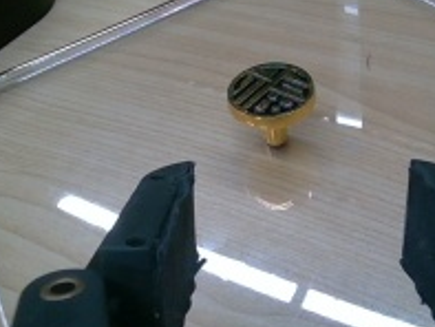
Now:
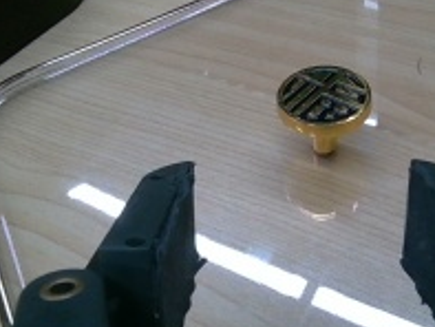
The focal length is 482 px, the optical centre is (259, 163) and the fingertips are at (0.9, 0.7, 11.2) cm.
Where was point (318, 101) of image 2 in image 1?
[265, 95]
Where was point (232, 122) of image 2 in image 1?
[191, 119]
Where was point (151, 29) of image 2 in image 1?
[116, 34]
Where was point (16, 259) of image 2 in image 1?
out of view
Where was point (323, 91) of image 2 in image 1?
[270, 86]
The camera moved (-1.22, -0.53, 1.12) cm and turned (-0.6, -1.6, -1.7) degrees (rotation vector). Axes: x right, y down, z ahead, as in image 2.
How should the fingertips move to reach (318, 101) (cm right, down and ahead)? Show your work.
In image 1: (265, 95)
Lens distortion: small
Corrected for the turn = (265, 95) rotated by (0.6, 1.6, 1.7) degrees = (281, 90)
Shift in x = 281 - 318 = -37 px
Pixels from centre = 281 - 259 = 22 px
Depth = (focal length * move right - pixels from centre * move ahead) / shift = (482 * (-1.22) - 22 * 1.12) / (-37) = (-588.04 - 24.64) / (-37) = -612.68 / (-37) = 16.6 cm
Right of the camera = (x - centre x) * depth / focal length = (318 - 259) * 16.6 / 482 = 2.0 cm
Down from the camera = (y - centre y) * depth / focal length = (101 - 163) * 16.6 / 482 = -2.1 cm
Offset = (right, down, depth) - fingertips = (2.0, -2.1, 16.6) - (0.9, 0.7, 11.2) = (1.1, -2.8, 5.4) cm
Between the fingers? no
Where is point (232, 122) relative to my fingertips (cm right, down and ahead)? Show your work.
In image 1: (191, 119)
Lens distortion: small
Corrected for the turn = (191, 119) rotated by (0.6, 1.6, 1.7) degrees = (206, 112)
Shift in x = 206 - 232 = -26 px
Pixels from centre = 206 - 259 = -53 px
Depth = (focal length * move right - pixels from centre * move ahead) / shift = (482 * (-1.22) - (-53) * 1.12) / (-26) = (-588.04 - (-59.36)) / (-26) = -528.68 / (-26) = 20.3 cm
Right of the camera = (x - centre x) * depth / focal length = (232 - 259) * 20.3 / 482 = -1.1 cm
Down from the camera = (y - centre y) * depth / focal length = (122 - 163) * 20.3 / 482 = -1.7 cm
Offset = (right, down, depth) - fingertips = (-1.1, -1.7, 20.3) - (0.9, 0.7, 11.2) = (-2.0, -2.4, 9.1) cm
Between the fingers? no
